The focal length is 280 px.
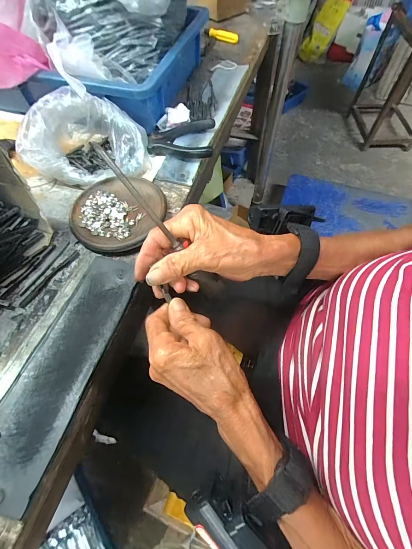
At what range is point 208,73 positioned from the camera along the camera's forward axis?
0.52 metres

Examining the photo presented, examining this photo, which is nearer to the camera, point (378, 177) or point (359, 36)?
point (378, 177)

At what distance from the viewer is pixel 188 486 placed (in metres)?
0.33

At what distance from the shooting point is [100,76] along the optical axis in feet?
1.23

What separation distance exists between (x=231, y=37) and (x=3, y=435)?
749mm

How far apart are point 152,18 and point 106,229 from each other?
1.025 ft

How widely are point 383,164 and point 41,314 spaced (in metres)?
1.57

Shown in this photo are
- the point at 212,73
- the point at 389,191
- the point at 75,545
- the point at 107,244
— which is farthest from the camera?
the point at 389,191

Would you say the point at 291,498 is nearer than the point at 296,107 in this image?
Yes

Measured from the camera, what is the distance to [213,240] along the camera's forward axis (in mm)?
229

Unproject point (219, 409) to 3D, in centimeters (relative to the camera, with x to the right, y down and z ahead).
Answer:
(1.0, 10.0, 20.2)

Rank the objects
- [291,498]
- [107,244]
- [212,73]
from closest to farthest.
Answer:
[291,498] → [107,244] → [212,73]

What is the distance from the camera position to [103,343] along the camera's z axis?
0.25 m

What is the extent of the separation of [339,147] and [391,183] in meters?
0.32

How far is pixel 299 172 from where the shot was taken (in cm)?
132.4

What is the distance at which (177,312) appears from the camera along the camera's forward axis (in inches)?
9.55

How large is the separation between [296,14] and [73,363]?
30.99 inches

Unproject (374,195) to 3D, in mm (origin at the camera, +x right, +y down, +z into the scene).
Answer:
(660, -310, 1084)

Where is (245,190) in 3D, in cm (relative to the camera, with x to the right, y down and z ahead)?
(18.0, -38.2, 126.4)

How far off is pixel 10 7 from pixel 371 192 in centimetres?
117.1

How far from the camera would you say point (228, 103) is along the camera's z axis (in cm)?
46.5

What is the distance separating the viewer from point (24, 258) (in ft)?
1.00
